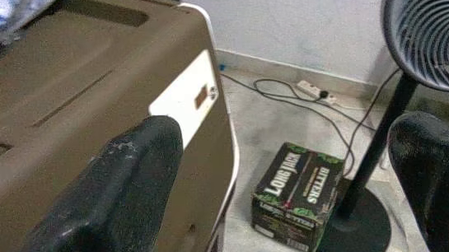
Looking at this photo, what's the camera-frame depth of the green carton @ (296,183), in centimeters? About 89.3 centimeters from the camera.
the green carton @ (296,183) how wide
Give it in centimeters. roughly 20.2 centimeters
